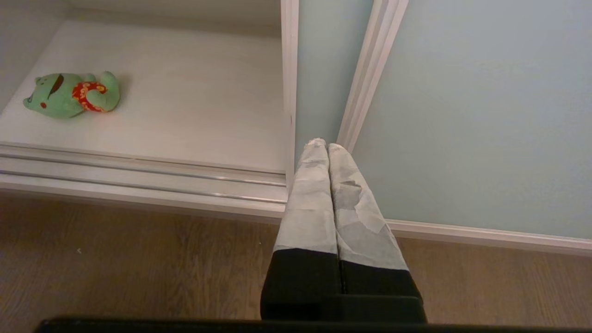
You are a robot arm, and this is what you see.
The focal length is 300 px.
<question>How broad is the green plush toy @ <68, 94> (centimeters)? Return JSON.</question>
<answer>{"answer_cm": 10.7}</answer>
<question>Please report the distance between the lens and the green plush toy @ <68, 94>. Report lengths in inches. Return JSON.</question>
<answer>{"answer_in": 27.5}</answer>
